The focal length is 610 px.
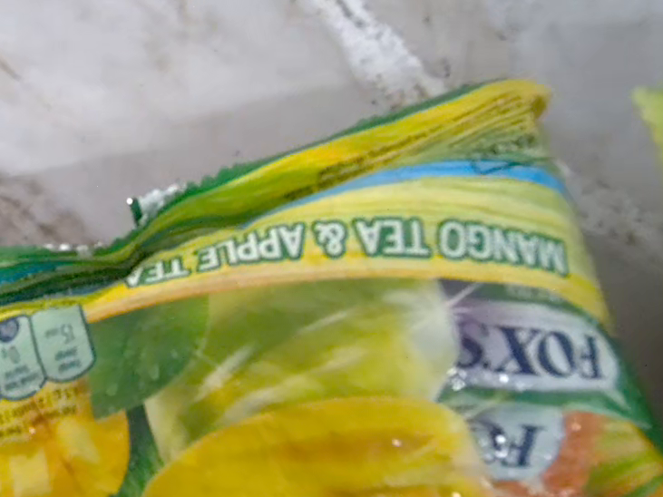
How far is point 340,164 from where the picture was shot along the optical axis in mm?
102

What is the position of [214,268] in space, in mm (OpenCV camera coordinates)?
(-17, 3, 87)

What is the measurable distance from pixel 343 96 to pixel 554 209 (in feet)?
0.171

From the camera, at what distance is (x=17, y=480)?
75 mm

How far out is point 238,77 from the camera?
0.448 ft

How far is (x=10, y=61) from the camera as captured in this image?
4.99 inches

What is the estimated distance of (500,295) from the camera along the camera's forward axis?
0.314 ft

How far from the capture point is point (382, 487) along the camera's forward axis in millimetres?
83

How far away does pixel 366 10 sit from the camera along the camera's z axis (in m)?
0.146

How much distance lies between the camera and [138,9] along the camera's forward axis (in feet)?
0.445

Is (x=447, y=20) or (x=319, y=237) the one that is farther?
(x=447, y=20)

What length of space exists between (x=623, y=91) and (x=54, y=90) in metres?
0.119

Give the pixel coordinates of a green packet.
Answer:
(279,457)

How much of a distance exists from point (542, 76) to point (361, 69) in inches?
1.46

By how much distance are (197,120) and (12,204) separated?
0.043 meters

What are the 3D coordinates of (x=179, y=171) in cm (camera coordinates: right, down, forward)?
(-3.3, -1.5, 12.9)

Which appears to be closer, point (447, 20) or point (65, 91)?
point (65, 91)

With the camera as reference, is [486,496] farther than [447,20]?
No
